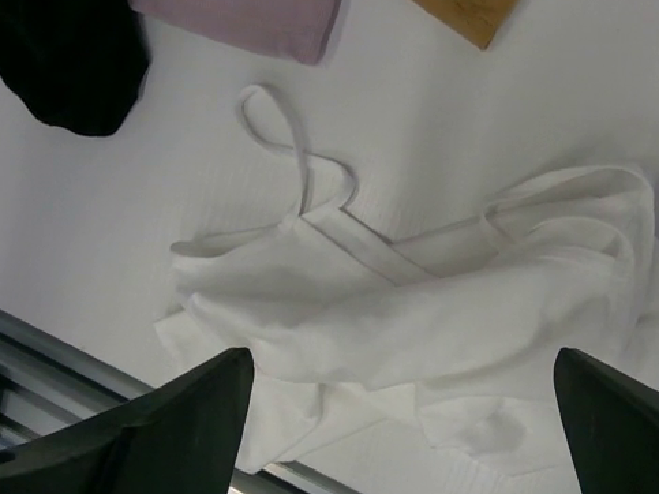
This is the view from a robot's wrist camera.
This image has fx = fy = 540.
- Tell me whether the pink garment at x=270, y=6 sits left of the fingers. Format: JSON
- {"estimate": true}
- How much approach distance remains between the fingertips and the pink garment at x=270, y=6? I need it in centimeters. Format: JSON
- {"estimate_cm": 21.9}
